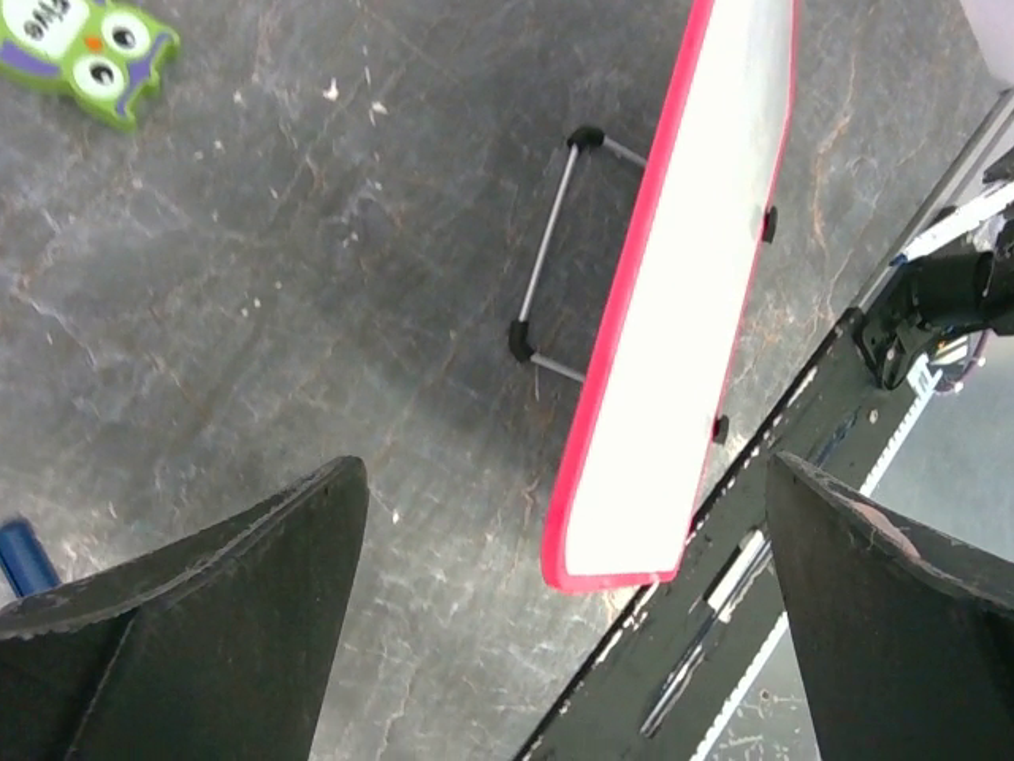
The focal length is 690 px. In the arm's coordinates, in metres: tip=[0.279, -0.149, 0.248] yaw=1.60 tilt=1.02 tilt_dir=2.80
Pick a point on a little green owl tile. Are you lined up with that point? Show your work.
Little green owl tile: pixel (83, 48)
Spot straight below the gripper: (337, 434)
Gap right in the picture ~ -0.109 m
Gap up in the picture ~ 0.165 m
Picture right, in the arm's axes = (cos(yaw), sin(yaw)) = (cos(1.60), sin(1.60)) = (-0.029, 1.000)
Picture up, in the arm's axes = (-sin(yaw), cos(yaw)) = (-1.000, -0.029)
Move = gap right * picture right + gap up * picture up = -0.109 * (-0.029, 1.000) + 0.165 * (-1.000, -0.029) = (-0.162, -0.114) m
Target = tip + move = (0.279, -0.149) + (-0.162, -0.114) = (0.117, -0.263) m
Distance to move = sqrt((-0.162)**2 + (-0.114)**2) = 0.198 m
Lined up (within 0.02 m)? 0.198 >= 0.02, so no
